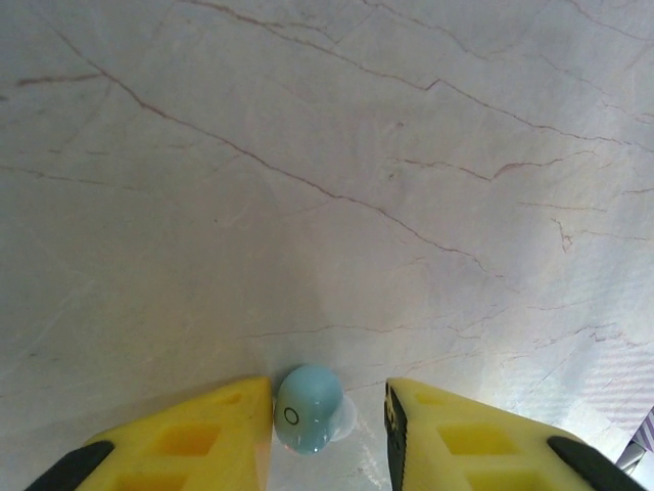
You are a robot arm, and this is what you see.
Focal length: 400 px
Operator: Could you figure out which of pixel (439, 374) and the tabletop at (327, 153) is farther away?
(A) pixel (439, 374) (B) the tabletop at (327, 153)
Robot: A
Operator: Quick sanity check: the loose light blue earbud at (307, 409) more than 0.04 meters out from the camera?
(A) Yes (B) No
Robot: A
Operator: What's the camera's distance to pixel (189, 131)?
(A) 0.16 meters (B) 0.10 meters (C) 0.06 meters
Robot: C
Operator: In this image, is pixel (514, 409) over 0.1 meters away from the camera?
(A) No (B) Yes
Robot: B
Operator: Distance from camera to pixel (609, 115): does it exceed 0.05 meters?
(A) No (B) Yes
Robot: B
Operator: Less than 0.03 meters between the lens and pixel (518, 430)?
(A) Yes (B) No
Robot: B
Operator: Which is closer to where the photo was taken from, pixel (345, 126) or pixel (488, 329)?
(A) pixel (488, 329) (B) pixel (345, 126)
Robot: B
